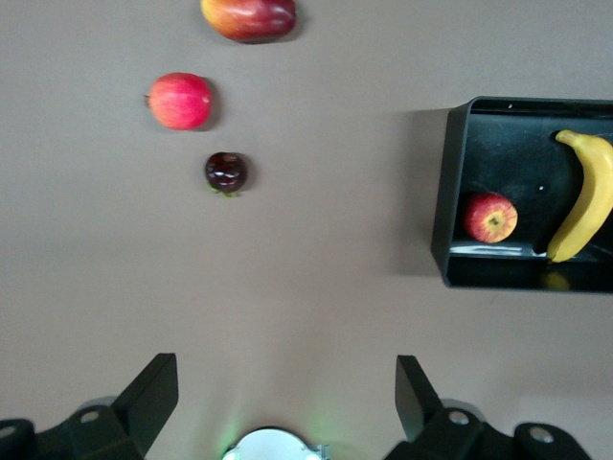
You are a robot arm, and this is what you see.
Query: Distance from the jaw tips to the uniformly red round fruit seen at (x=179, y=96) along the approach axis?
A: 50.8 centimeters
B: 32.4 centimeters
Result: B
Query: Distance from the jaw tips to the apple seen at (x=490, y=216) along the approach axis?
A: 34.1 centimeters
B: 20.4 centimeters
C: 12.1 centimeters
D: 7.2 centimeters
Result: A
Query: Need to align with the uniformly red round fruit seen at (x=179, y=96): what's my horizontal and vertical correction?
A: right 15.5 centimeters / up 21.0 centimeters
B: left 15.5 centimeters / up 21.0 centimeters
C: left 15.5 centimeters / down 21.0 centimeters
D: right 15.5 centimeters / down 21.0 centimeters
Result: B
Query: I need to point straight at the apple seen at (x=490, y=216). How much left/right, how much up/down?
A: right 25.4 centimeters / up 5.7 centimeters
B: right 25.4 centimeters / down 5.7 centimeters
C: left 25.4 centimeters / up 5.7 centimeters
D: left 25.4 centimeters / down 5.7 centimeters
Result: A
